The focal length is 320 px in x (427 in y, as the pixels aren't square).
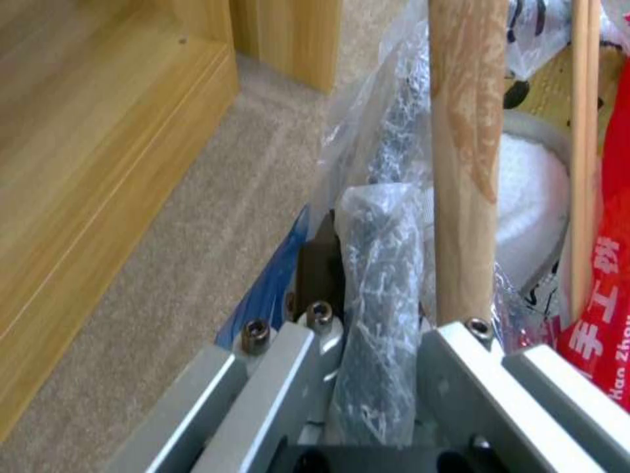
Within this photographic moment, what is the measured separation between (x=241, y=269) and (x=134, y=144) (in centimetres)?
20.2

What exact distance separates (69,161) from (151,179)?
10.2cm

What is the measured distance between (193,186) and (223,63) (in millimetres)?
172

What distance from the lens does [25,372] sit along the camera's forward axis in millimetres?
378

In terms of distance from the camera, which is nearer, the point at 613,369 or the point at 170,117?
the point at 613,369

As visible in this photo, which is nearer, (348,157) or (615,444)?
(615,444)

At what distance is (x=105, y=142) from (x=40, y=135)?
90 mm

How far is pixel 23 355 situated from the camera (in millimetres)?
370

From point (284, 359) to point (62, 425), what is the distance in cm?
45.0

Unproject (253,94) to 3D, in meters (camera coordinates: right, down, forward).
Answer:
(-0.119, -0.216, 0.639)

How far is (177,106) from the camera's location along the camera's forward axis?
489 mm

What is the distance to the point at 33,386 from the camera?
39.0 centimetres

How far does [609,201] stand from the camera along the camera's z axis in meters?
0.142

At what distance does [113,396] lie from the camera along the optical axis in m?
0.402

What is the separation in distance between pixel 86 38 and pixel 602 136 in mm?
680

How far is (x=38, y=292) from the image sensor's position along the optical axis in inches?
14.43

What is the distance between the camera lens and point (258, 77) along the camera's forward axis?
661mm

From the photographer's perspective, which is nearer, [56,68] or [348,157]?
[348,157]

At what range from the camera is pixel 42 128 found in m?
0.452

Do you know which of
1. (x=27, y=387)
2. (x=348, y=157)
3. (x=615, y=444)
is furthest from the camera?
(x=27, y=387)

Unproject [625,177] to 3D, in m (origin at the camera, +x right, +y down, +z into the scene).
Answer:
(0.136, -0.020, 0.137)

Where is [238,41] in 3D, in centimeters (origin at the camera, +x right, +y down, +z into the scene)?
(-15.8, -31.5, 67.5)

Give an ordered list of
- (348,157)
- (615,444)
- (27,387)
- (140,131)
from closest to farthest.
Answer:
(615,444)
(348,157)
(27,387)
(140,131)
